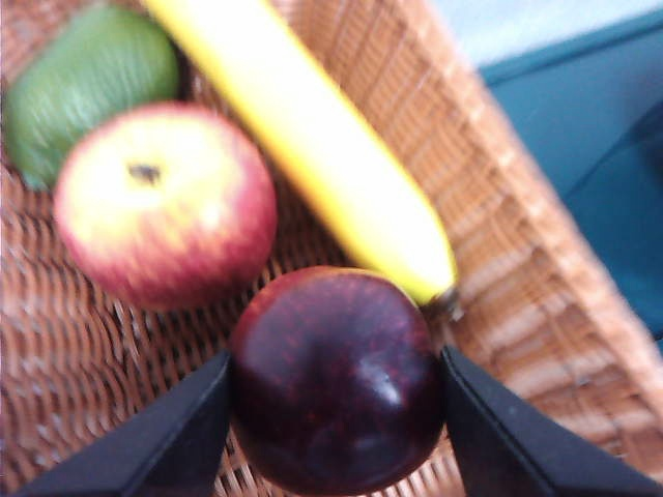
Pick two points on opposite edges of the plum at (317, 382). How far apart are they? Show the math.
Real size ≈ 4.8 cm
Edges: (231, 388), (438, 374)
Size in the image = √((438 - 231)² + (388 - 374)²) = 207 px
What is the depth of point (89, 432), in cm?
16.0
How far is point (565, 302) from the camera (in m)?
0.148
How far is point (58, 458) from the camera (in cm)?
14.6
